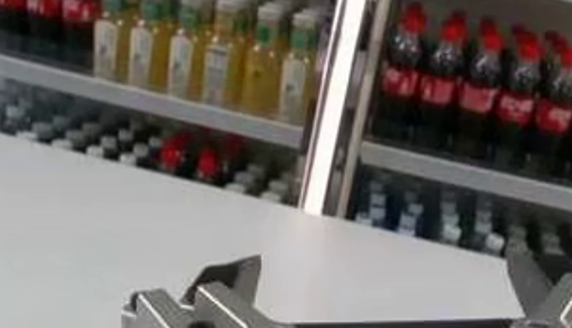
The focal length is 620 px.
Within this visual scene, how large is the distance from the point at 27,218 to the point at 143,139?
0.898 meters

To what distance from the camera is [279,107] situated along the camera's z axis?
117.0cm

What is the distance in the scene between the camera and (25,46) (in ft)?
4.134

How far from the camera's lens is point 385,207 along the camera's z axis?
126.2 cm

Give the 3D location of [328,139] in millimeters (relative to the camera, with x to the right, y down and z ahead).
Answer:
(73, -42, 1026)

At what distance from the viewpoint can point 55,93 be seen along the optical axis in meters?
1.488

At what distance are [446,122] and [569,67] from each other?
0.778ft

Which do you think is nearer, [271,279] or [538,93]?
[271,279]

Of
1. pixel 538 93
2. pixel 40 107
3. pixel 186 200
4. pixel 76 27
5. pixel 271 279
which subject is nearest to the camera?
pixel 271 279

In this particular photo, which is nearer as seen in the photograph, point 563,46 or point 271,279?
point 271,279

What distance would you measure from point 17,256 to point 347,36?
0.639 metres

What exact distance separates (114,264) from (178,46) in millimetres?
761

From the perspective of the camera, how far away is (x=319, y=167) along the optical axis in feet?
3.402

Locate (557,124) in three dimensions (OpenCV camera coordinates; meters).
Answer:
(0.481, -0.070, 1.042)

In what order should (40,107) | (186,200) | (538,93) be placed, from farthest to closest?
(40,107), (538,93), (186,200)

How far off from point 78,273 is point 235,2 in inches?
31.18

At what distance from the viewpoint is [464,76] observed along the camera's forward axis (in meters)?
1.091

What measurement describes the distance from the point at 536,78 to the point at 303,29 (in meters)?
0.427

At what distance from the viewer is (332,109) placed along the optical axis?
1.008 m

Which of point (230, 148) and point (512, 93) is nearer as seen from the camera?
point (512, 93)

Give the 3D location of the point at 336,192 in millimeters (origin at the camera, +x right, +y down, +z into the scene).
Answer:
(93, 49, 1109)

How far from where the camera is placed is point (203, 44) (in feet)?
3.860

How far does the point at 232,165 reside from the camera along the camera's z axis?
1309mm
